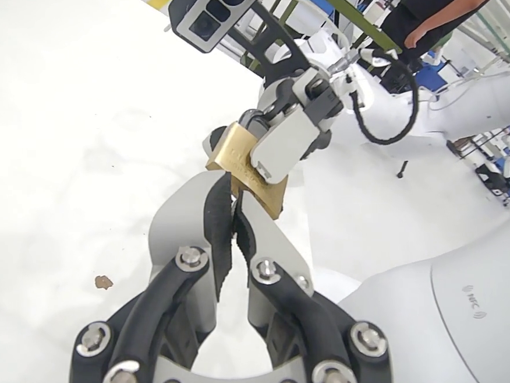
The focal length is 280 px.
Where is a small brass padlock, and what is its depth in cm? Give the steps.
Pixel: (236, 157)
Edge pixels: (218, 141), (282, 197)
Size in pixels = √((282 - 218)² + (197 - 141)²) = 85 px
Real size ≈ 4.4 cm
Depth = focal length × real size / size in pixels = 280 × 4.4 / 85 = 14.5 cm
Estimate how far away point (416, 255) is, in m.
2.200
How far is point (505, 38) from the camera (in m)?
4.033
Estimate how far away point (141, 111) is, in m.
0.373
